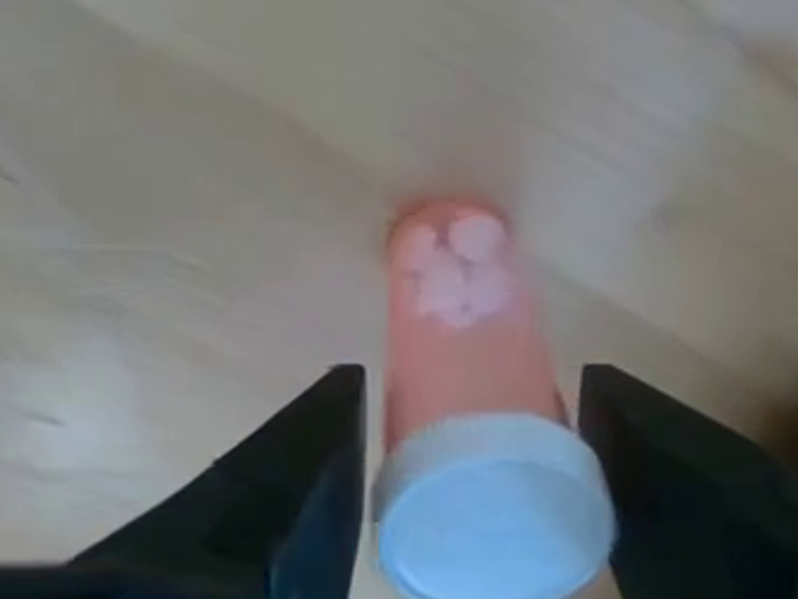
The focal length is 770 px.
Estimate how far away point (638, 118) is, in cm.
12.8
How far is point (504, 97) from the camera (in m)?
0.12
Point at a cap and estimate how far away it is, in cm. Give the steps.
Position in the image: (494, 506)
Edge pixels: (378, 524), (612, 507)
Size in pixels = √((612 - 378)² + (524 - 507)²) = 235 px
True size ≈ 2.5 cm
Distance = focal length × true size / size in pixels = 770 × 2.5 / 235 = 8.2 cm
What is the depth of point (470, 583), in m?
0.09
